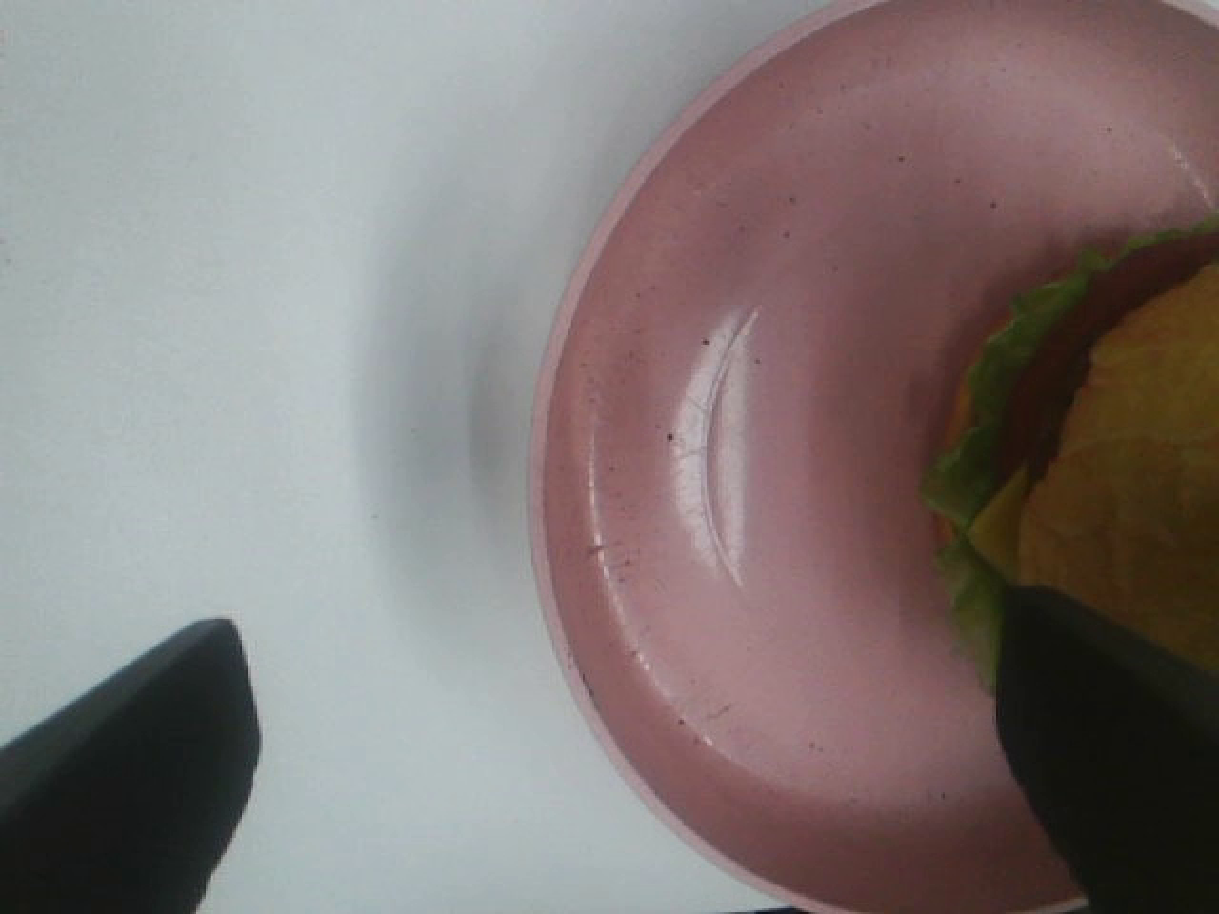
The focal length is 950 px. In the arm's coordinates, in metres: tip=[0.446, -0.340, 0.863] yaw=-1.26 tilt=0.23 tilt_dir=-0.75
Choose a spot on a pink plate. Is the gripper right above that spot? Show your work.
Pink plate: at (797, 271)
Spot straight below the gripper: (535, 494)
Offset right in the picture ≈ 0.061 m
Offset up in the picture ≈ 0.047 m
Picture right, in the arm's axes = (cos(yaw), sin(yaw)) = (cos(-1.26), sin(-1.26)) = (0.306, -0.952)
Picture up, in the arm's axes = (-sin(yaw), cos(yaw)) = (0.952, 0.306)
Move = offset right · picture right + offset up · picture up = 0.061 · (0.306, -0.952) + 0.047 · (0.952, 0.306) = (0.063, -0.044) m
New position = tip + move = (0.446, -0.340) + (0.063, -0.044) = (0.509, -0.384) m
Distance to move = √(0.063² + (-0.044)²) = 0.077 m
Lined up (within 0.02 m)? 0.077 ≥ 0.02, so no
